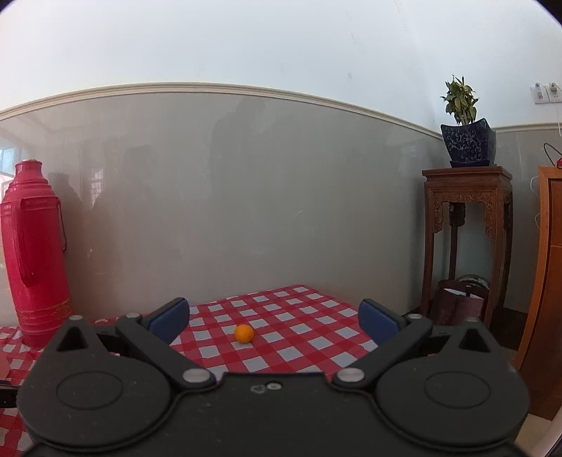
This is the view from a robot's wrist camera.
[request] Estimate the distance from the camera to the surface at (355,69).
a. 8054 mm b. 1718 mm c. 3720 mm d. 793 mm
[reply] d
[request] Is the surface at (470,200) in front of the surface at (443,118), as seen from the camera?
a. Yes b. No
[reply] a
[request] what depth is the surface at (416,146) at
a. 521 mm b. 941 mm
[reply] b
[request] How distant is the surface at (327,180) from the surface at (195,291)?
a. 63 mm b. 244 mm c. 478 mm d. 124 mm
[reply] c
